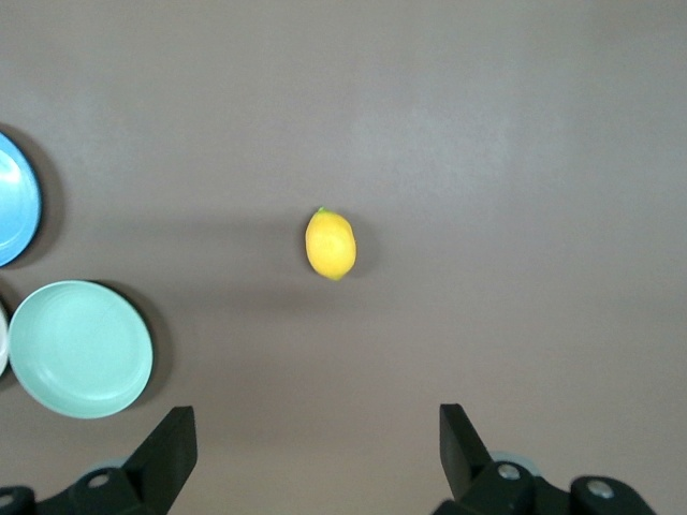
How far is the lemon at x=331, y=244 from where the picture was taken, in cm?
49.1 centimetres from the camera.
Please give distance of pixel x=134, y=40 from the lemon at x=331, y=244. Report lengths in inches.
About 13.9 inches, straight-line.
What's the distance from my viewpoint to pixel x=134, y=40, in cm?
Roughly 50.9 centimetres from the viewpoint.
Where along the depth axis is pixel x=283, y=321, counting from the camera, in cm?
About 56.4 centimetres.
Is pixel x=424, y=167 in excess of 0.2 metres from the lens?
yes
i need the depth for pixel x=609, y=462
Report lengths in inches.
22.9 inches from the camera.
